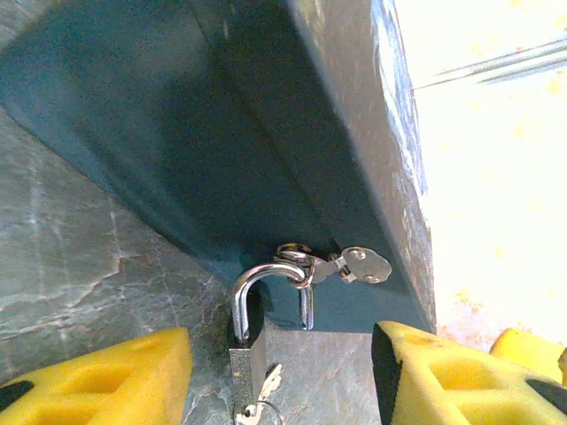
The shackle at <257, 276>: still ahead of the fingertips after they advance 40 millimetres in the direction they face?
Options: No | Yes
Answer:
No
Which direction, left or right, aligns the end effector with the padlock at <245, 377>?
Options: right | left
Answer:
left
Measure the sideways offset of the shackle at <257, 276> from the jaws.
Answer:
Left: 8 millimetres
What's the forward offset of the padlock at <245, 377> from the fingertips along the tool axis?
Answer:
13 millimetres
